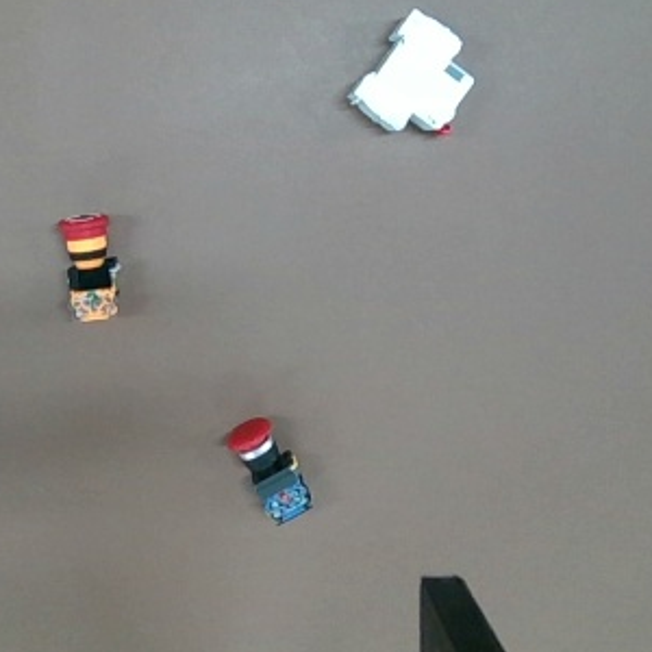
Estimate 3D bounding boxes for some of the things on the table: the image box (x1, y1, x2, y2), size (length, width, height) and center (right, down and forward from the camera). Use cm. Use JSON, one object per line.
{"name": "small toy figure", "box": [226, 417, 311, 526], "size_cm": [8.2, 3.7, 3.2], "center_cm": [-4.3, 11.0, 66.8]}

